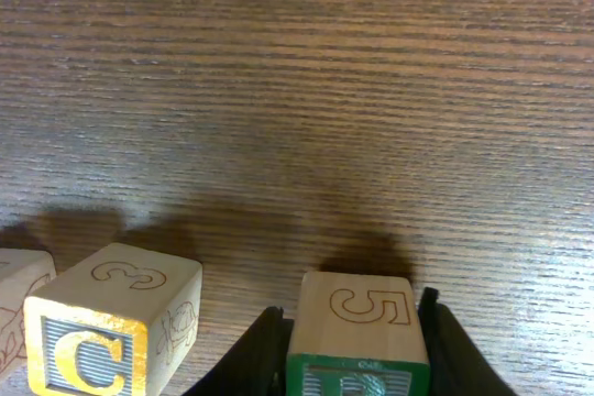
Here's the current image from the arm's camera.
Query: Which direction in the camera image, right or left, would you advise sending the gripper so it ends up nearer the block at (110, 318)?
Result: left
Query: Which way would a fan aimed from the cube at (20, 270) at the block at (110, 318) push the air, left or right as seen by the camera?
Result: right
